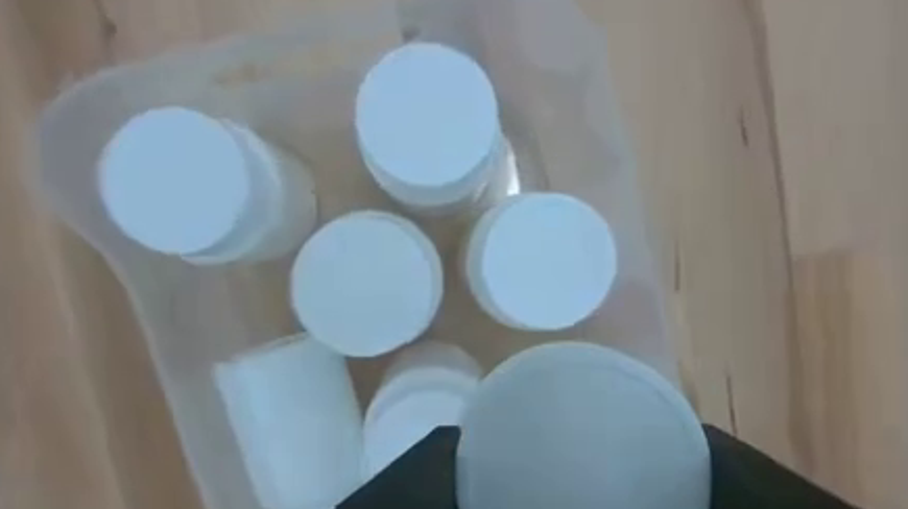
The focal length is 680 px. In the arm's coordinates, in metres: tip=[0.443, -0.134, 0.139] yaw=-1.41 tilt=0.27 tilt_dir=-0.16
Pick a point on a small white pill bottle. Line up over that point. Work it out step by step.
Small white pill bottle: pixel (585, 474)
Where the gripper would land: (575, 451)
Offset right in the image ≈ -0.002 m
Offset up in the image ≈ 0.002 m
Image right, in the arm's axes = (cos(yaw), sin(yaw)) = (cos(-1.41), sin(-1.41)) = (0.160, -0.987)
Image up, in the arm's axes = (-sin(yaw), cos(yaw)) = (0.987, 0.160)
Move = offset right * image right + offset up * image up = -0.002 * (0.160, -0.987) + 0.002 * (0.987, 0.160) = (0.002, 0.002) m
Target = tip + move = (0.443, -0.134) + (0.002, 0.002) = (0.445, -0.132) m
Length of the move = sqrt(0.002^2 + 0.002^2) = 0.003 m
Lined up before the move (within 0.02 m)? 0.003 < 0.02, so yes
